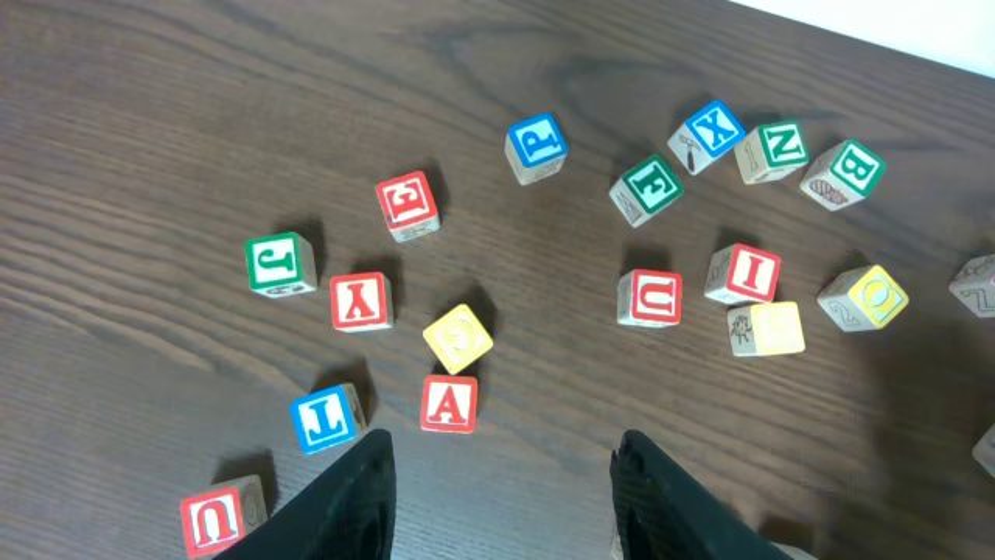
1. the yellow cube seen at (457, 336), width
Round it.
1 inch
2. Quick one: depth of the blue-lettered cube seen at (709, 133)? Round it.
12 inches
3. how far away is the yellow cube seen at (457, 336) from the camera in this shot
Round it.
11 inches
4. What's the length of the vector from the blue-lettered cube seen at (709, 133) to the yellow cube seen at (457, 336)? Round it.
8 inches
